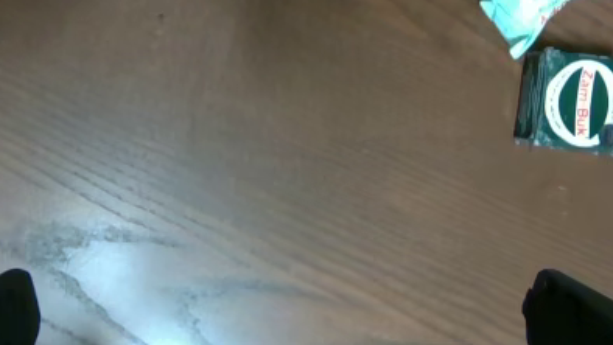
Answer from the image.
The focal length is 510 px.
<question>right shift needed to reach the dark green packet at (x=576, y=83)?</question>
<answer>yes</answer>
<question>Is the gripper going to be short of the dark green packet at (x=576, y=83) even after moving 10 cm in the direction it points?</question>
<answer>yes</answer>
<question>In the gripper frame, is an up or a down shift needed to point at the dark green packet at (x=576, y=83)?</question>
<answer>down</answer>
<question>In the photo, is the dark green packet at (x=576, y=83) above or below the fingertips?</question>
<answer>above</answer>
